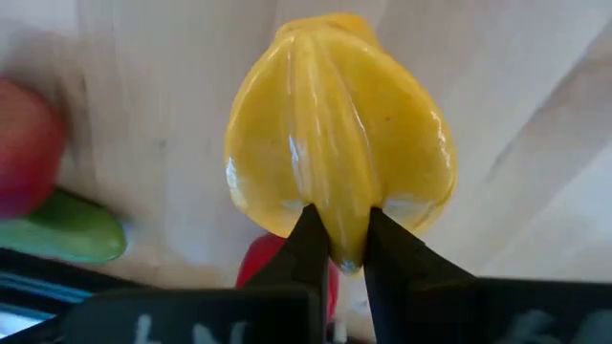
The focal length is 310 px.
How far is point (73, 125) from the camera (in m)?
0.18
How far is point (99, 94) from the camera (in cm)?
16.6
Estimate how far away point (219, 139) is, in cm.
17.7
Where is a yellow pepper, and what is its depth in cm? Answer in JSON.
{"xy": [337, 133], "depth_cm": 9.0}
